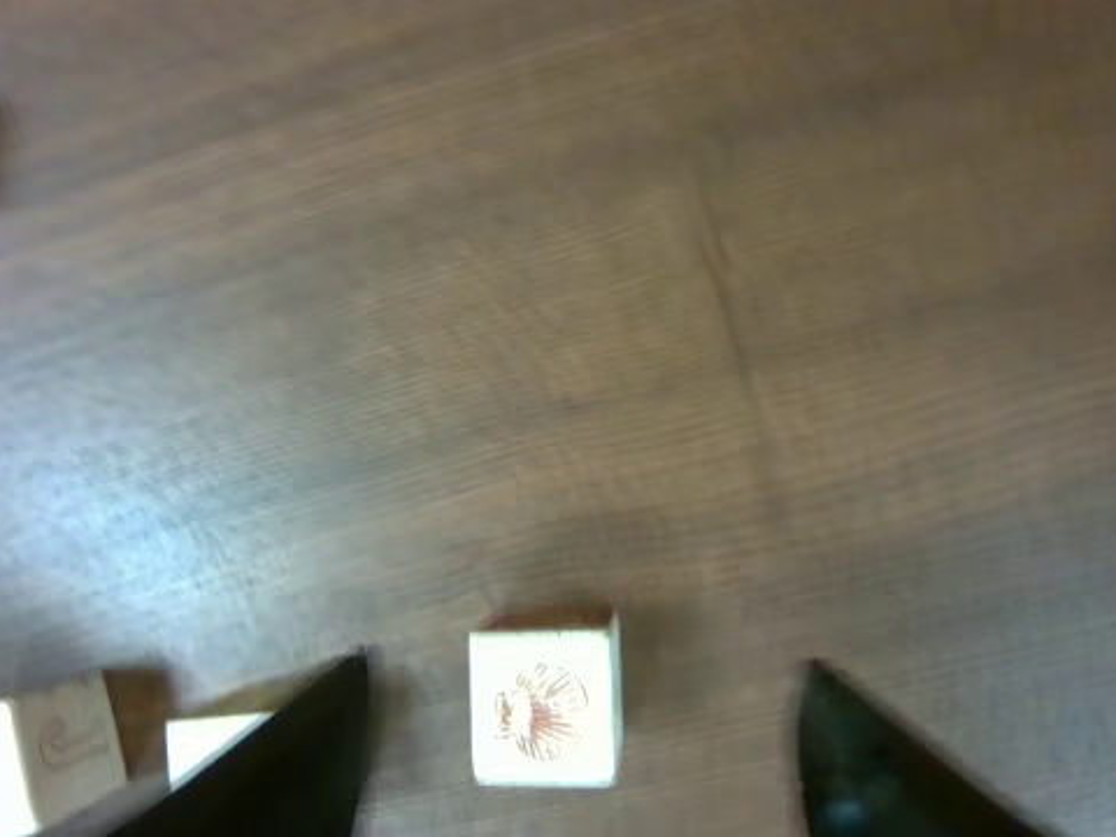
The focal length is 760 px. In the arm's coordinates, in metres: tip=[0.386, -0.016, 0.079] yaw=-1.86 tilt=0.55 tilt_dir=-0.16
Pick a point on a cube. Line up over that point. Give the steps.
Cube: at (15, 763)
Going straight down, the gripper lands at: (607, 619)
Gap right in the picture ≈ -0.131 m
Gap up in the picture ≈ -0.034 m
Picture right, in the arm's axes = (cos(yaw), sin(yaw)) = (cos(-1.86), sin(-1.86)) = (-0.285, -0.958)
Picture up, in the arm's axes = (-sin(yaw), cos(yaw)) = (0.958, -0.285)
Move = gap right × picture right + gap up × picture up = -0.131 × (-0.285, -0.958) + (-0.034) × (0.958, -0.285) = (0.005, 0.135) m
Target = tip + move = (0.386, -0.016) + (0.005, 0.135) = (0.391, 0.119) m
Distance to move = √(0.005² + 0.135²) = 0.135 m
Already lined up (within 0.02 m)? 0.135 ≥ 0.02, so no
